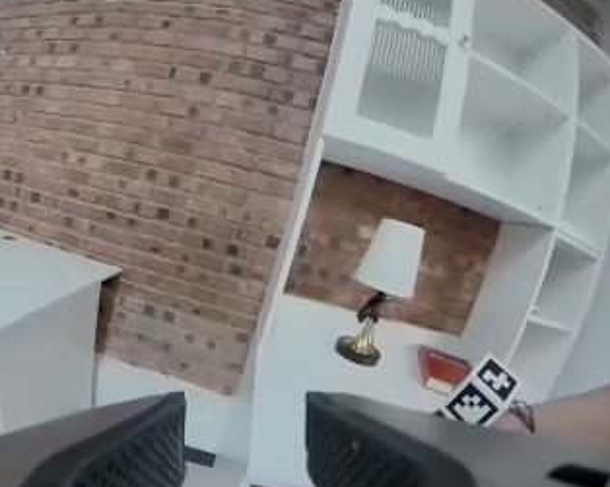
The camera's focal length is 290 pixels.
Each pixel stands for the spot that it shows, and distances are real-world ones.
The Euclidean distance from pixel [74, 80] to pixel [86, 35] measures 181 millimetres.
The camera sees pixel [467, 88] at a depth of 793 millimetres.
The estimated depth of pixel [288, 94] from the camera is 888 millimetres.
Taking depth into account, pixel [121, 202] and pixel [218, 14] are 732 millimetres apart.
